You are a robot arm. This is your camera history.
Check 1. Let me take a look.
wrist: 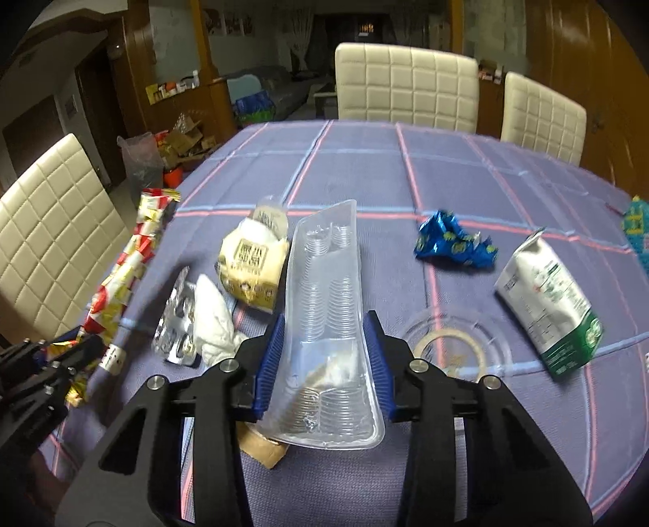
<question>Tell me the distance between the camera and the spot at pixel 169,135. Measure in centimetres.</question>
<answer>171.2 centimetres</answer>
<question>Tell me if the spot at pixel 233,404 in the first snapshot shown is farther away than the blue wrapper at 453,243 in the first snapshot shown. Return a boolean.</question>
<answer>False</answer>
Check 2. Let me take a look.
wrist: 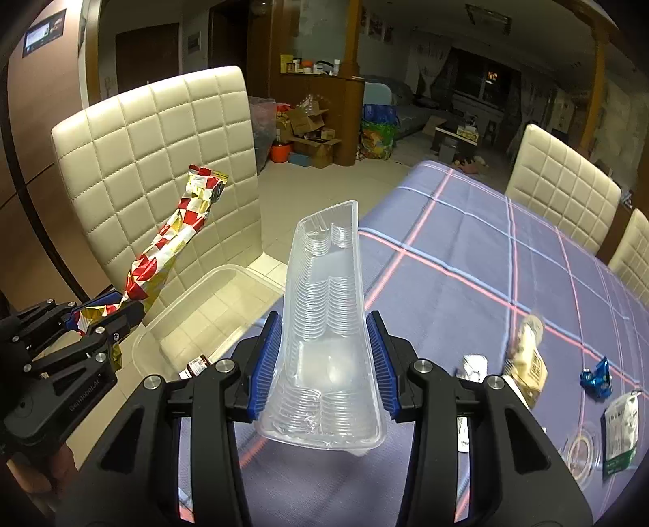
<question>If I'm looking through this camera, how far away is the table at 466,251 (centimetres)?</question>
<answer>29.5 centimetres</answer>
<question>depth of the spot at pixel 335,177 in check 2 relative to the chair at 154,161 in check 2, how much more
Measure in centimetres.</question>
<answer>175.4 centimetres</answer>
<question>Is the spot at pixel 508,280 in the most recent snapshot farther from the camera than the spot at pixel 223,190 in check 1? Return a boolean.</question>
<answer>False</answer>
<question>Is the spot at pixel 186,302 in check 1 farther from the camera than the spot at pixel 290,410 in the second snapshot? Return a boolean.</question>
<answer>True</answer>
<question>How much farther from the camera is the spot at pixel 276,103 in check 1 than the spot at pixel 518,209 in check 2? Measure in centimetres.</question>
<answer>226.3 centimetres</answer>
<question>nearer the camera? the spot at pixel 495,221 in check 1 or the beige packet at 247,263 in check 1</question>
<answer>The beige packet at 247,263 in check 1</answer>
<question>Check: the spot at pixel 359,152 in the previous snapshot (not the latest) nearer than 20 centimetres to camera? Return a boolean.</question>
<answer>False</answer>
